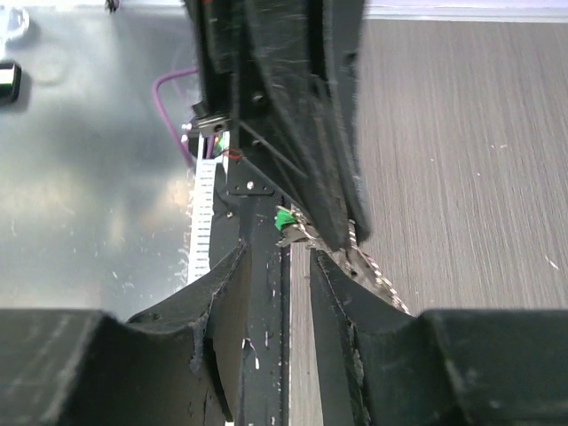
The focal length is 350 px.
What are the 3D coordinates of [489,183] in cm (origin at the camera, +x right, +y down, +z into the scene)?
(30.8, -4.4, 52.0)

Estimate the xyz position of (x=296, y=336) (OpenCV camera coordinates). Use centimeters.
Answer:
(1.5, 16.4, 45.7)

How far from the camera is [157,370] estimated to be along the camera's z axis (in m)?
0.051

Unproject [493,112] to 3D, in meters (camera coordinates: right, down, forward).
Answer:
(0.334, -0.162, 0.554)

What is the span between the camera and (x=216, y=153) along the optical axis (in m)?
0.528

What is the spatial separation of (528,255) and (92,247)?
2.024ft

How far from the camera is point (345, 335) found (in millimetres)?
66

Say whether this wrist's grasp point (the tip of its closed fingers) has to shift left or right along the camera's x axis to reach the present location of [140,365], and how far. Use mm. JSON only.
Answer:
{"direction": "left", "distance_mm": 16}

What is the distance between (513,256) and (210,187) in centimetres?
44.5

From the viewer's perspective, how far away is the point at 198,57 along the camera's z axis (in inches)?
6.12

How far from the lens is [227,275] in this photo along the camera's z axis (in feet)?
0.342

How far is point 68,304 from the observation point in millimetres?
463

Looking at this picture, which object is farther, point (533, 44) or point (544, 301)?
point (533, 44)

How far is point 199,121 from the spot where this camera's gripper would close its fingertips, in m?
0.087

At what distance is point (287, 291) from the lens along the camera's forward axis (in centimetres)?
47.4

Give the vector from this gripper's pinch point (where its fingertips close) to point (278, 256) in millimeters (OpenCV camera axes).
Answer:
(-7, 43, 336)

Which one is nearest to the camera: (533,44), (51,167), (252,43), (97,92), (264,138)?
(252,43)

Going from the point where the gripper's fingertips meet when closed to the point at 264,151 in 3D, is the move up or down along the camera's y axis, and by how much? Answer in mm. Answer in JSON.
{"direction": "up", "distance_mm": 51}

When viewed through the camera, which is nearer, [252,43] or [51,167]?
[252,43]

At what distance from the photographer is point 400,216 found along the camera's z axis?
1.653ft

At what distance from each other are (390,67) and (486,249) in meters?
0.328

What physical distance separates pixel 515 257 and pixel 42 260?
26.16 inches

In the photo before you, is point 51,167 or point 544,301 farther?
point 51,167

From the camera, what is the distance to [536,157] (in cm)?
53.3

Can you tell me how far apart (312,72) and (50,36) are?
0.647m

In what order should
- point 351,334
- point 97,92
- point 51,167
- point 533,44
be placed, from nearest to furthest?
point 351,334
point 51,167
point 97,92
point 533,44
